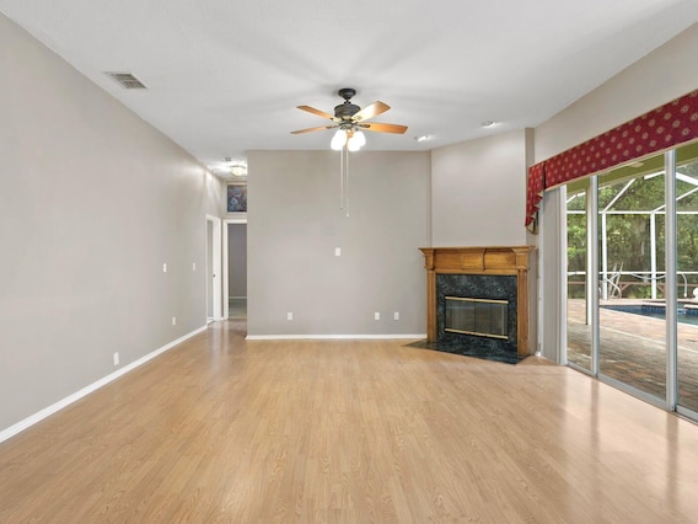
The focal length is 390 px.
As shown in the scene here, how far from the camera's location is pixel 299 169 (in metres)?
6.30

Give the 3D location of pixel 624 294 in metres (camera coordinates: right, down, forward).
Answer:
(2.82, 0.33, 3.92)

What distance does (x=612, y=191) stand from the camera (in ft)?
13.1

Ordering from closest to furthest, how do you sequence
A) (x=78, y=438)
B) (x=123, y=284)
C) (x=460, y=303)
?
(x=78, y=438)
(x=123, y=284)
(x=460, y=303)

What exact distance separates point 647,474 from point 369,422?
1756mm

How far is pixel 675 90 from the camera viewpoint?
303cm

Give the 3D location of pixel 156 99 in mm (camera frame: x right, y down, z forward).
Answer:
(-2083, -1767, 4294)

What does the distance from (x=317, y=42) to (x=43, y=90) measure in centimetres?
224

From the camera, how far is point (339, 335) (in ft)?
20.7

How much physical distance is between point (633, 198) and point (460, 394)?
8.33 ft

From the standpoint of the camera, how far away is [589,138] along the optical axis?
4.06 meters

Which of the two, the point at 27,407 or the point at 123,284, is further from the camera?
the point at 123,284

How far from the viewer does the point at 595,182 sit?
4170mm

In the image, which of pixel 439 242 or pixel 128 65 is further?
pixel 439 242

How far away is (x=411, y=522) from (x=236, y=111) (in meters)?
4.38

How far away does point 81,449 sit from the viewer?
2637 millimetres

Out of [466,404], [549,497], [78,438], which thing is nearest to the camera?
[549,497]

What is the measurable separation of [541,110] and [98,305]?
5.26 m

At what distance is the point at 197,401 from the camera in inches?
138

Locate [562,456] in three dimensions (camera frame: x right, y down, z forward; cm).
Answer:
(135, 123, 243)

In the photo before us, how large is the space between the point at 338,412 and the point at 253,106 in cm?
339

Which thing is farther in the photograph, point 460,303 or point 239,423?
point 460,303

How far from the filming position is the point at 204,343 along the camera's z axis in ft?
19.5
